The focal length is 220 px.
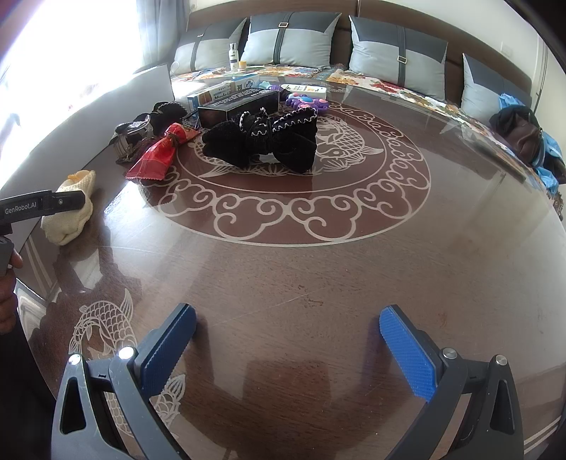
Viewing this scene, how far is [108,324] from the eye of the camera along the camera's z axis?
0.340 ft

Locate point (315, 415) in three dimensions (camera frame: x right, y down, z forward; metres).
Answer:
(0.014, 0.085, 0.083)

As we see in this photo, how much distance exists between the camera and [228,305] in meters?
0.118

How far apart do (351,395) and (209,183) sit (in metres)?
0.189

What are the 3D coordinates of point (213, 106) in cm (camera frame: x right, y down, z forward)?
(-8.9, -16.7, 21.8)

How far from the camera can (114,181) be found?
19.7 centimetres

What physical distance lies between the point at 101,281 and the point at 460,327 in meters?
0.263

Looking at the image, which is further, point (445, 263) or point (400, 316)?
point (445, 263)

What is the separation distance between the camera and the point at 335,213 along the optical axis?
0.159 meters

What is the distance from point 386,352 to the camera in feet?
0.329

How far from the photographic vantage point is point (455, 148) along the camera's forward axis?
255mm

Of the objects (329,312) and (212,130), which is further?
(212,130)

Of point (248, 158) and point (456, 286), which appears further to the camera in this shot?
point (248, 158)

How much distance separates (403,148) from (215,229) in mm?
238

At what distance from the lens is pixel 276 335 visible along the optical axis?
10.9cm

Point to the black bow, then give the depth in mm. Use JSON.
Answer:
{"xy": [262, 143], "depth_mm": 168}

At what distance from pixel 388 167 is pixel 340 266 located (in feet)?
0.442

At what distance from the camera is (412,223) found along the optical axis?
6.08 inches
